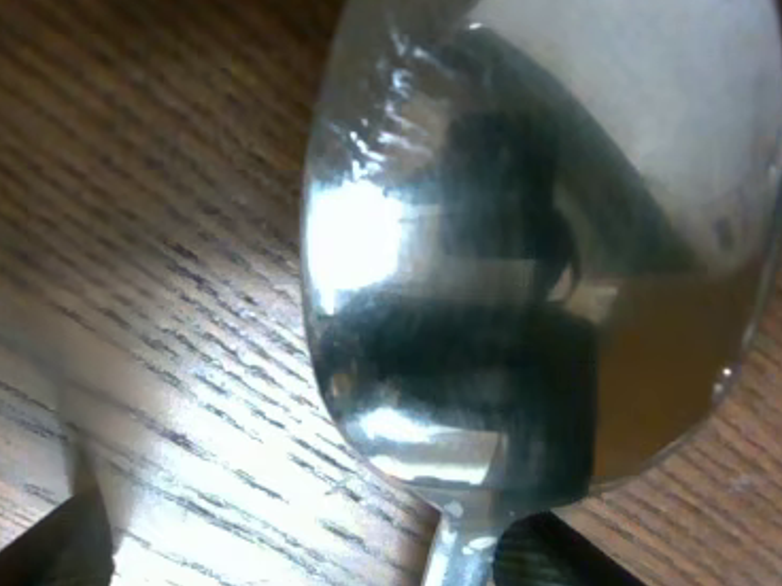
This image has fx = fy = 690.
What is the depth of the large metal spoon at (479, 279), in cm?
7.2
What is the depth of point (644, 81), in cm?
6.1
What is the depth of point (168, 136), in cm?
6.9
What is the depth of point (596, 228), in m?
0.07
